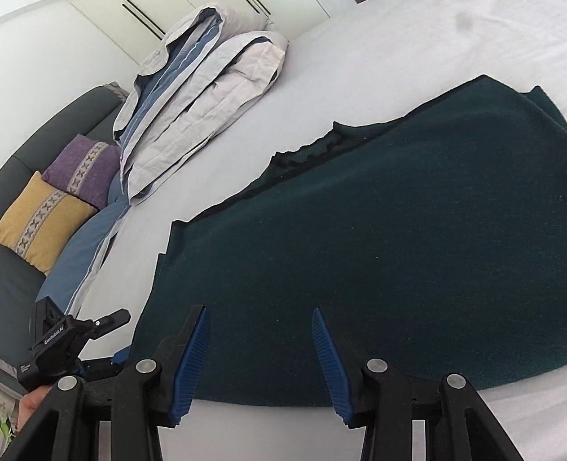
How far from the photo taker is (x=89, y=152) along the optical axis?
1124mm

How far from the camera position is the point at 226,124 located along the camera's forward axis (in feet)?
2.232

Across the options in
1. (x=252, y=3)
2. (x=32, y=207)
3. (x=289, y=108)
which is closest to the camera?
(x=289, y=108)

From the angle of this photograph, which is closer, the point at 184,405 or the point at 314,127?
the point at 184,405

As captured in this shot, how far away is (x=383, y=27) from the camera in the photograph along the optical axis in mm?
508

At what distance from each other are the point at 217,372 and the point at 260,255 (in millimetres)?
99

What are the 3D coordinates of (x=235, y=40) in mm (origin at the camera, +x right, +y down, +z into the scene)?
(-114, -499, 589)

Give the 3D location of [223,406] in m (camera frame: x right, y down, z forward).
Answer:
(-0.039, 0.121, 0.158)

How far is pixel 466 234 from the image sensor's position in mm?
123

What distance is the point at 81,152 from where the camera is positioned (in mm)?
1106

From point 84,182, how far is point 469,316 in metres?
1.446

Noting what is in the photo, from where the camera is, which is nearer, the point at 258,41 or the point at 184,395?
the point at 184,395

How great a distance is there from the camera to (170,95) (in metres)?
0.696

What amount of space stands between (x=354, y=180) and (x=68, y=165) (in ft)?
4.706

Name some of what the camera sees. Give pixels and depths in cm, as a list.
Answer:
- dark green garment (425, 240): 14.1 cm
- white bed sheet (425, 33): 36.3 cm

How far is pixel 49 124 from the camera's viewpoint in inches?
45.66

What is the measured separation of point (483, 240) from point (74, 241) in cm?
114.1

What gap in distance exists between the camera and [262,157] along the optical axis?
1.413ft
